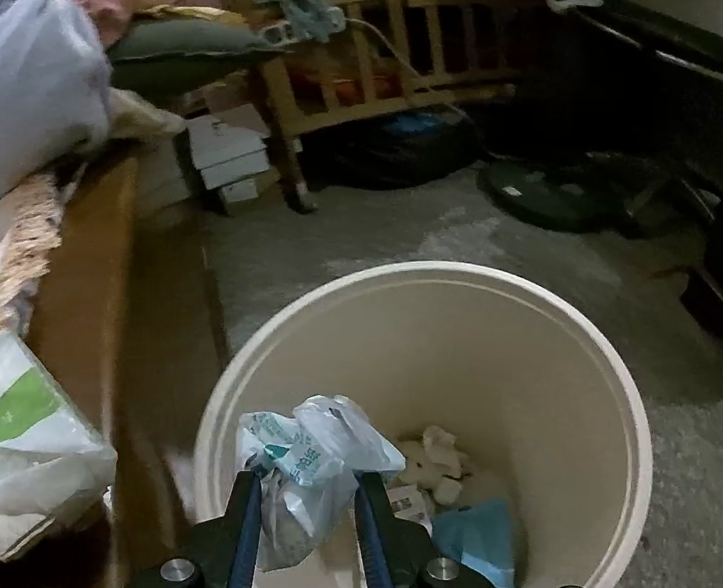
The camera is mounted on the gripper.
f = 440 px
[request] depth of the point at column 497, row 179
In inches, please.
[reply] 39.5 inches
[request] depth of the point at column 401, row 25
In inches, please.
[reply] 32.6 inches
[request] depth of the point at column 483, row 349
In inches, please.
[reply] 13.3 inches
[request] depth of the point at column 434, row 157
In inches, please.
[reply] 40.7 inches
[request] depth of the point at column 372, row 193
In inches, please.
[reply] 42.3 inches
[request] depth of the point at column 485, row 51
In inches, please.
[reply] 36.2 inches
